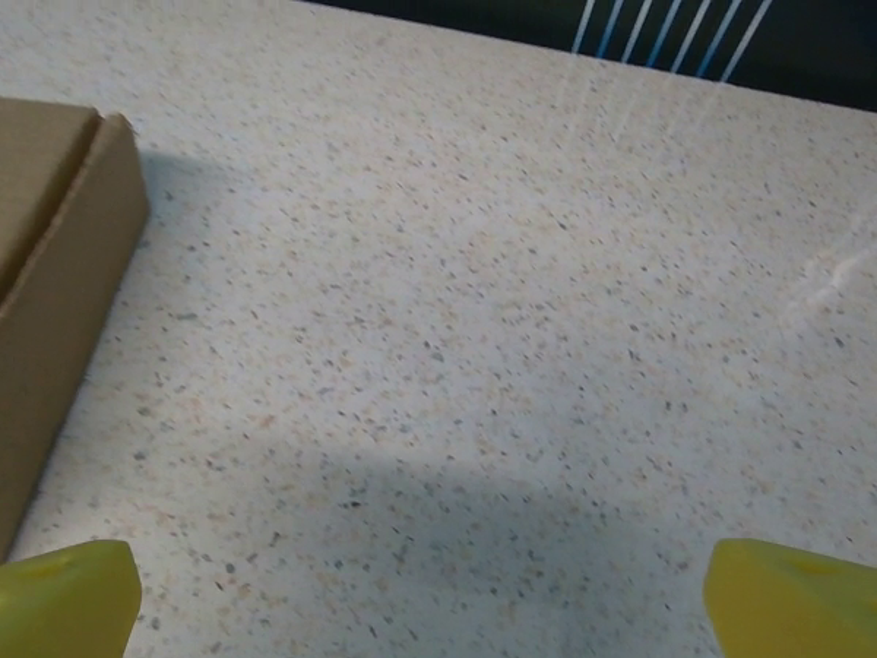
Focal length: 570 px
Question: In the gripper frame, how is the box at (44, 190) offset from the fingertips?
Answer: Move the gripper 0.122 m to the left, 0.039 m up and 0.122 m forward.

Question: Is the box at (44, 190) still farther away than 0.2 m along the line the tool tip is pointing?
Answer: no

